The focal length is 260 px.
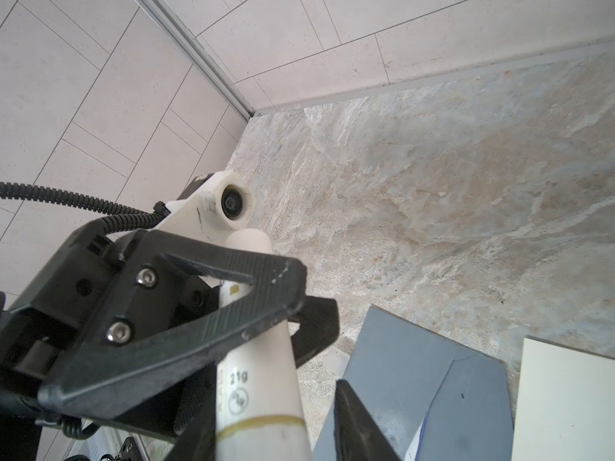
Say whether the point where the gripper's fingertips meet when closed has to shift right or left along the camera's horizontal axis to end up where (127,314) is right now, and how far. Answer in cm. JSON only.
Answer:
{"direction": "left", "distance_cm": 5.1}

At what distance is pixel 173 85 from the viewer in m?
0.60

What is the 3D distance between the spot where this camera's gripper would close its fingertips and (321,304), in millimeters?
36

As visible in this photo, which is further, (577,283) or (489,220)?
(489,220)

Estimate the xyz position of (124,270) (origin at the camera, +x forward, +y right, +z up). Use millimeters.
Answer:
(93, -72, -15)

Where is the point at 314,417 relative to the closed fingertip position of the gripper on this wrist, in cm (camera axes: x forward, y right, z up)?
(21.3, 2.1, -15.6)

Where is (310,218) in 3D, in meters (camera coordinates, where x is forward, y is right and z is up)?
(0.443, 0.001, 0.017)

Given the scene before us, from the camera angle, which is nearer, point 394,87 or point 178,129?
point 394,87

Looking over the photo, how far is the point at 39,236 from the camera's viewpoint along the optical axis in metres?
0.45

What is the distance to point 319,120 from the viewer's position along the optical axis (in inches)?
21.26

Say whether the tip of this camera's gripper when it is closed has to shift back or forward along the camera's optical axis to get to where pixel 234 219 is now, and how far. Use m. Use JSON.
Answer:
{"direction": "forward", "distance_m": 0.083}

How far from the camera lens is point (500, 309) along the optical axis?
0.27m

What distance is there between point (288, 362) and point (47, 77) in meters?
0.67

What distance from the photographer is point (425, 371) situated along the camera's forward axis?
0.892ft

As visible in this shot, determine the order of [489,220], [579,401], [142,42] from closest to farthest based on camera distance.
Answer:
1. [579,401]
2. [489,220]
3. [142,42]

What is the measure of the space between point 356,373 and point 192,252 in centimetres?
27.5

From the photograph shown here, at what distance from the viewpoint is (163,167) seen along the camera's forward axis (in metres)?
0.61

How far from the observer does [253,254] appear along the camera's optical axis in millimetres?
87

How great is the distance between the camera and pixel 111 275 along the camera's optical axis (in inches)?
3.90

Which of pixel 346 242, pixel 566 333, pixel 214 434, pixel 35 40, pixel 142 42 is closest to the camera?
pixel 214 434

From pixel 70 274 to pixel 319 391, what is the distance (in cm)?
30.2

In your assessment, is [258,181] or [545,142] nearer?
[545,142]

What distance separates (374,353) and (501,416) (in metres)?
0.11

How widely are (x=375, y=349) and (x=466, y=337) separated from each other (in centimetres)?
9.0

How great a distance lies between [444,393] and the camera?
0.26m

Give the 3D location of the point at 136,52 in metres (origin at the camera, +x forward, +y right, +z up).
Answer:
(0.538, -0.368, 0.356)

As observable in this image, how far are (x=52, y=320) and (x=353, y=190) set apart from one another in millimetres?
385
